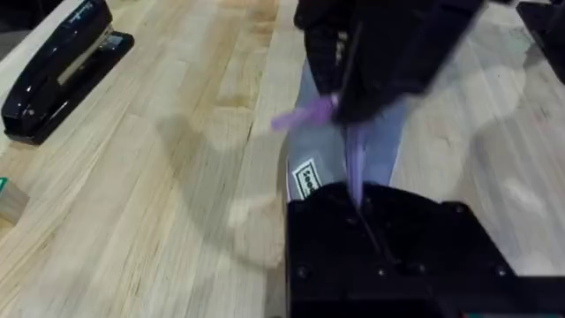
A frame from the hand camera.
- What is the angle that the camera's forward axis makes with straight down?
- ~37 deg
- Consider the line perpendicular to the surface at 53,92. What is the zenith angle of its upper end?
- ~85 deg
